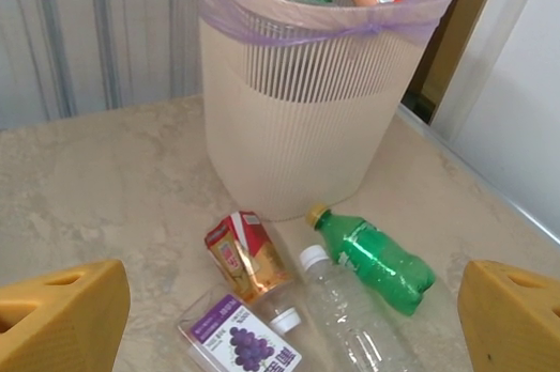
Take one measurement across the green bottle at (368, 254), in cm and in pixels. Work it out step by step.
Physical size ≈ 5.6 cm
Edges: (355, 273), (385, 233)
Apparent size = √((385 - 355)² + (273 - 233)²) = 50 px
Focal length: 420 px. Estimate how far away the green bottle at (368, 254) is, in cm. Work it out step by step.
Depth = focal length × physical size / apparent size = 420 × 5.6 / 50 = 47.0 cm
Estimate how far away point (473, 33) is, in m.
0.743
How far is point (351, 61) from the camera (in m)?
0.397
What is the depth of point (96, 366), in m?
0.081
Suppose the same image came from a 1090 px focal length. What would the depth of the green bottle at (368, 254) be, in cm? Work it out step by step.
Depth = focal length × physical size / apparent size = 1090 × 5.6 / 50 = 122.1 cm
